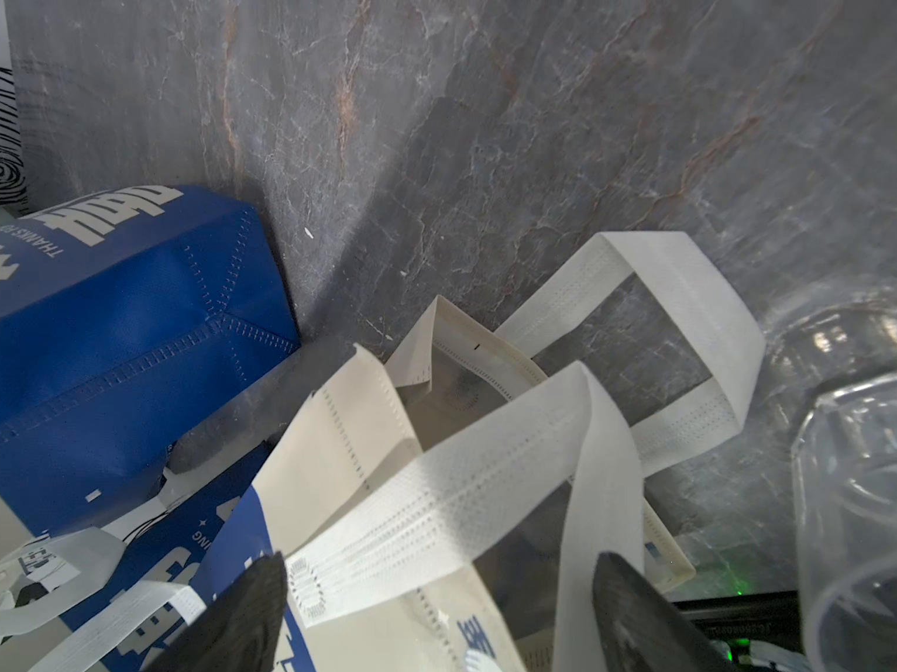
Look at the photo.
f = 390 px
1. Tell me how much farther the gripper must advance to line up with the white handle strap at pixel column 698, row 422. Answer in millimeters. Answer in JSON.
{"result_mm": 95}
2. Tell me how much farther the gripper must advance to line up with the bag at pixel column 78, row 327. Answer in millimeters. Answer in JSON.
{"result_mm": 124}
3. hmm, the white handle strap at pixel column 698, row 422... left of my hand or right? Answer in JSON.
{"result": "right"}
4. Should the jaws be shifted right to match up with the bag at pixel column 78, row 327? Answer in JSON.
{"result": false}
